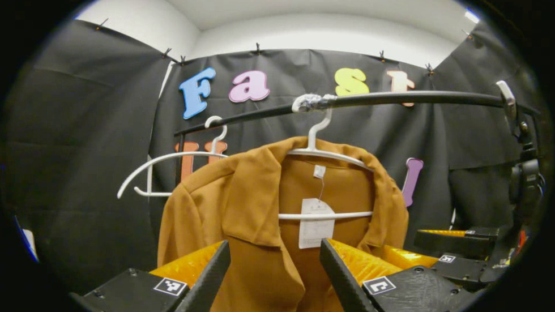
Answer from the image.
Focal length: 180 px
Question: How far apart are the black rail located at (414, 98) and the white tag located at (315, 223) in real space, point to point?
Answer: The distance is about 21.9 cm.

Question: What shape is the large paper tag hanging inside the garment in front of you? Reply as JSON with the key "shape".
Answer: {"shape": "rectangular"}

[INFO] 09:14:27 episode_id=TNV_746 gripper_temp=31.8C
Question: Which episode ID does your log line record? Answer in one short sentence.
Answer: The episode ID in the log line is TNV_746.

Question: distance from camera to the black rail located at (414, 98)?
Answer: Close to 15.6 cm.

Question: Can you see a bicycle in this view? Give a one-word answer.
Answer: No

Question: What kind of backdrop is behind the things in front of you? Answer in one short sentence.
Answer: The backdrop is black sheeting with colourful letters on it, below a white wall.

